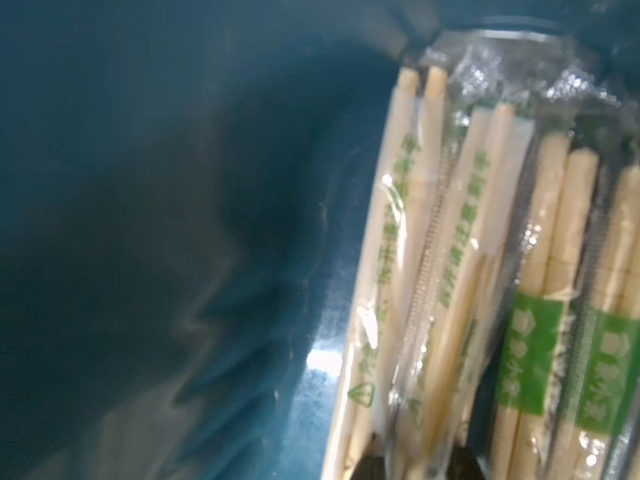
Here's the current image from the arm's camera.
Depth reading at the spot at (462, 261)?
A. 0.07 metres
B. 0.11 metres
C. 0.03 metres
D. 0.05 metres
Answer:
A
Depth reading at the spot at (578, 326)?
A. 0.12 metres
B. 0.07 metres
Answer:
B
Depth reading at the spot at (439, 60)?
A. 0.15 metres
B. 0.07 metres
C. 0.32 metres
D. 0.67 metres
Answer:
B
Depth reading at the spot at (607, 37) (meters)?
Answer:
0.06 metres
Depth reading at the spot at (591, 258)?
A. 0.14 metres
B. 0.06 metres
Answer:
B
Depth reading at the spot at (603, 353)?
A. 0.04 metres
B. 0.06 metres
Answer:
B
In this picture, how far from the camera is the spot at (417, 417)?
A. 0.15 metres
B. 0.08 metres
Answer:
B
What's the distance between the spot at (417, 417) and the spot at (607, 37)?
A. 0.08 metres
B. 0.04 metres
Answer:
A
